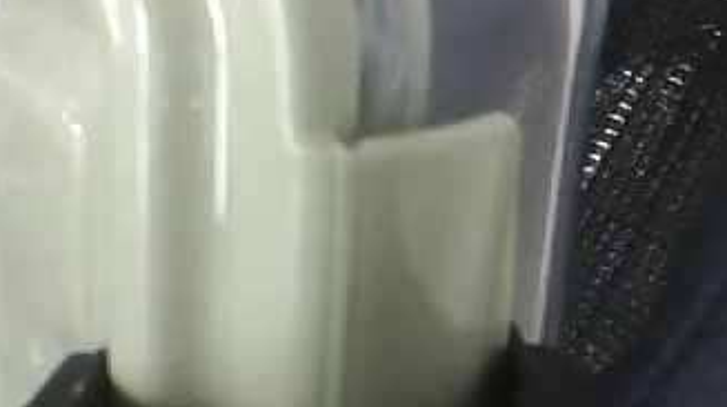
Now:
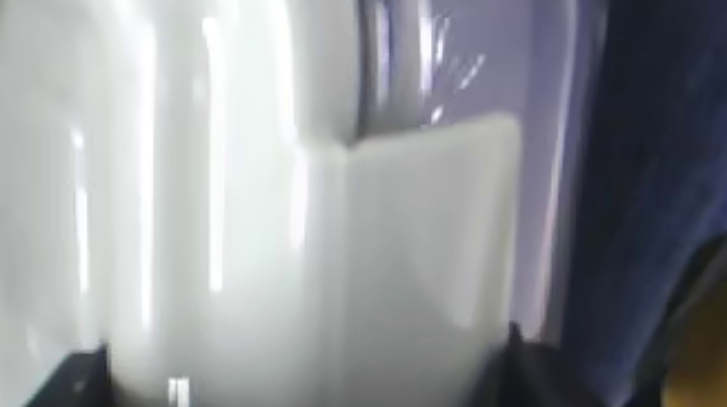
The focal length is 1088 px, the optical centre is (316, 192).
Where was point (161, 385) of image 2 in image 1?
moved
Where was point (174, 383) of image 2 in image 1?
moved
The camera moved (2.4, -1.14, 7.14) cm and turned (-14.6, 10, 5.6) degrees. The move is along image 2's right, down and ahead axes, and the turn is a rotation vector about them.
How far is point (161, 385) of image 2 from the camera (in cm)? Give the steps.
Same point in image 1: it moved, so can't triangulate
Depth ≈ 10.3 cm
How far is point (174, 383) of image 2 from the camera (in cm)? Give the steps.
Same point in image 1: it moved, so can't triangulate
Depth ≈ 10.2 cm
